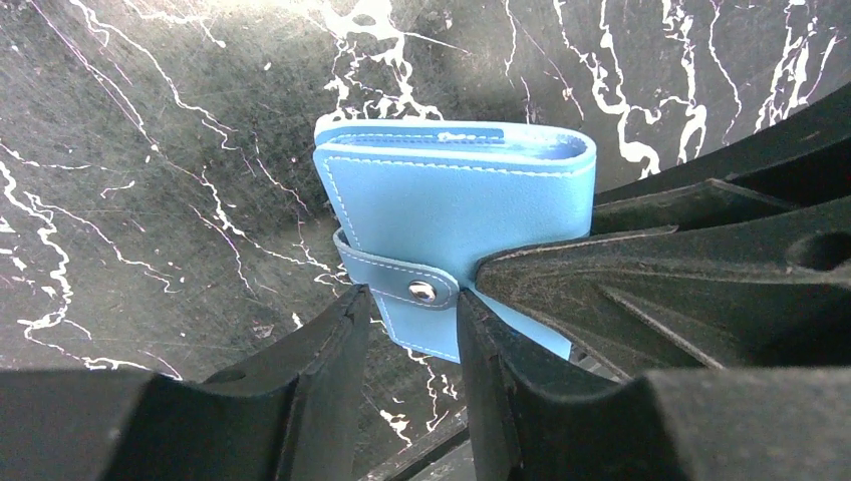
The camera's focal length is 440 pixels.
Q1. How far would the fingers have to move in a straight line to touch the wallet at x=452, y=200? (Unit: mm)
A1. Something like 45 mm.

